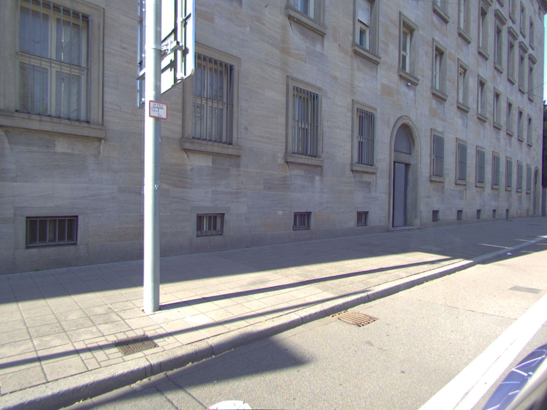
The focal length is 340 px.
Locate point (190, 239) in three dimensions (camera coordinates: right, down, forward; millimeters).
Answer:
(-1904, 765, 7683)

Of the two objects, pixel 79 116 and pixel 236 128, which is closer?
pixel 79 116

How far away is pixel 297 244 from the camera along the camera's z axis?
963cm

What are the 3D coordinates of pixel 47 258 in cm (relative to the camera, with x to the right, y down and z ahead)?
(-396, 90, 570)

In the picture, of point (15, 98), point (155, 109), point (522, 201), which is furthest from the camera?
point (522, 201)

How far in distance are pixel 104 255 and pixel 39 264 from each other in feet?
3.57

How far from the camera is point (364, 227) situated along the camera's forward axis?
41.9ft

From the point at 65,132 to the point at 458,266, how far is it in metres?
8.67

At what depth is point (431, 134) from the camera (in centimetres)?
1679

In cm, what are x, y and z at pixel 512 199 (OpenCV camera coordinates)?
(1802, -41, 2695)

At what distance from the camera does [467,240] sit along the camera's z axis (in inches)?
483

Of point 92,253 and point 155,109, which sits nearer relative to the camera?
point 155,109

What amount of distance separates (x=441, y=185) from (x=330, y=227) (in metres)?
9.18

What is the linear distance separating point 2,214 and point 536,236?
58.8 feet

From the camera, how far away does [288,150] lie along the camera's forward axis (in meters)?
9.80

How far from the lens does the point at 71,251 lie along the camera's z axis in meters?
5.96

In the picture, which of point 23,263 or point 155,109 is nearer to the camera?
point 155,109

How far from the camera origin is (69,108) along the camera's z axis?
6.05 metres

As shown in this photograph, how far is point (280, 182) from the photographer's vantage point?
31.8ft

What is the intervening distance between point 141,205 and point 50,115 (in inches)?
88.8

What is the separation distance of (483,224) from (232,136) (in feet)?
55.1

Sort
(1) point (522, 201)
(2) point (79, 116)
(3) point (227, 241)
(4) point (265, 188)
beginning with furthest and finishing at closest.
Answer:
(1) point (522, 201) → (4) point (265, 188) → (3) point (227, 241) → (2) point (79, 116)

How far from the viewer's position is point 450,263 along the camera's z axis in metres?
8.15
